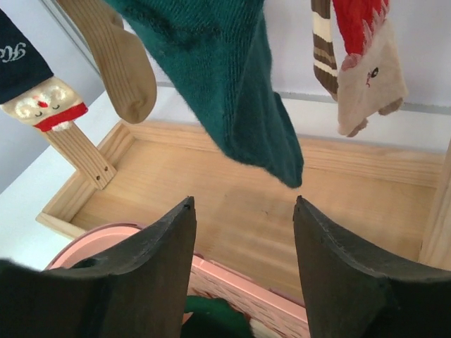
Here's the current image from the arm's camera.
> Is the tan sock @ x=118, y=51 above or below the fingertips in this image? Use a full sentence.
The tan sock @ x=118, y=51 appears above the fingertips in the image.
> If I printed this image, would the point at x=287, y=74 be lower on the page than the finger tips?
No.
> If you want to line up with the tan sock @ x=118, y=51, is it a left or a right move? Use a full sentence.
Relative to the end effector, the tan sock @ x=118, y=51 falls on the left.
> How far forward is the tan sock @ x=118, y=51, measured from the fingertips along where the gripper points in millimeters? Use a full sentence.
Along the gripper's pointing direction, the tan sock @ x=118, y=51 lies ahead of the fingertips by 300 millimeters.
